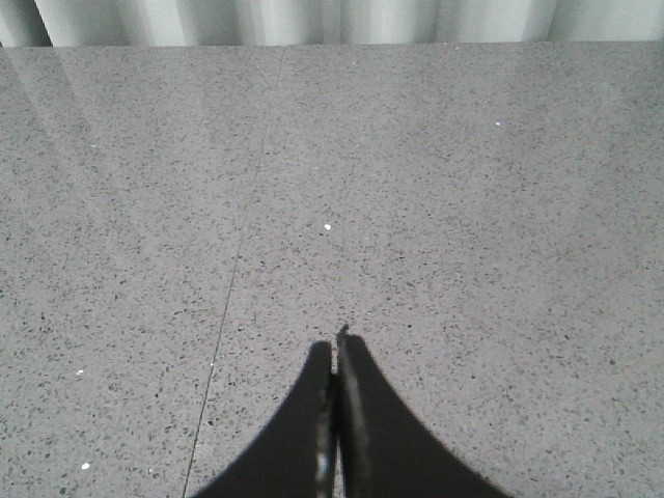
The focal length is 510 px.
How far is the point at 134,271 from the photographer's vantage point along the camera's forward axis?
0.360 m

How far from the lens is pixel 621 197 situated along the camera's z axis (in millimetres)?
401

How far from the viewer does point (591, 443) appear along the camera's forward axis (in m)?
0.270

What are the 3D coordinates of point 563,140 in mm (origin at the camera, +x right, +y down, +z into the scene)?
(208, -85, 455)

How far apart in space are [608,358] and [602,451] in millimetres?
59

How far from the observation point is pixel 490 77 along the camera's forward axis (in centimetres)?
53.4

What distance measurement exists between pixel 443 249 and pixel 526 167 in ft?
0.407

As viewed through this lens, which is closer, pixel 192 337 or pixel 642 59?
pixel 192 337

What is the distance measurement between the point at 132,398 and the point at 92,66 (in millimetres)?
422

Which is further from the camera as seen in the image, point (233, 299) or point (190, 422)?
point (233, 299)

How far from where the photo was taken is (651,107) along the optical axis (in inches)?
19.25

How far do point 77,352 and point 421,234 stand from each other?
242mm

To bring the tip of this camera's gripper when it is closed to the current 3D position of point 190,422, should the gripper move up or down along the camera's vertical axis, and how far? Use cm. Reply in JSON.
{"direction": "down", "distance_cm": 7.0}

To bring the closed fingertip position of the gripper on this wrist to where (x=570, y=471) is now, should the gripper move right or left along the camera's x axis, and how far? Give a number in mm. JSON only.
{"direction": "right", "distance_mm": 119}

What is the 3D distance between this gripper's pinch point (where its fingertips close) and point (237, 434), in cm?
18.5

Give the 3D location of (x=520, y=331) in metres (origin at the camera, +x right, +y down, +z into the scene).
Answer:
(0.119, 0.058, 0.318)

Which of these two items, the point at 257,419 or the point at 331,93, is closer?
the point at 257,419

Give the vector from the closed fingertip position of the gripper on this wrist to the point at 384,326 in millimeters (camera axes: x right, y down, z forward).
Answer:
(32, 24, 206)

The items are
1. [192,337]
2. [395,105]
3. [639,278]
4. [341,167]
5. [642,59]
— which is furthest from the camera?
[642,59]

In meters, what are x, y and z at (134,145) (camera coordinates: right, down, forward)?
(-0.176, -0.082, 0.465)

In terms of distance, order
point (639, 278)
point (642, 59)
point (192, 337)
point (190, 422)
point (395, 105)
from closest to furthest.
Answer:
1. point (190, 422)
2. point (192, 337)
3. point (639, 278)
4. point (395, 105)
5. point (642, 59)

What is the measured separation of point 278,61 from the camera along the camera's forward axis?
570 millimetres

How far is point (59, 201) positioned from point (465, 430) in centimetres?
34.6

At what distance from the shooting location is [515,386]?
0.293m

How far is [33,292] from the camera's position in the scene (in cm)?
34.9

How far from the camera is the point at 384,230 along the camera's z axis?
0.382m

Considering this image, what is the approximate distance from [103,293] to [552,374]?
11.36 inches
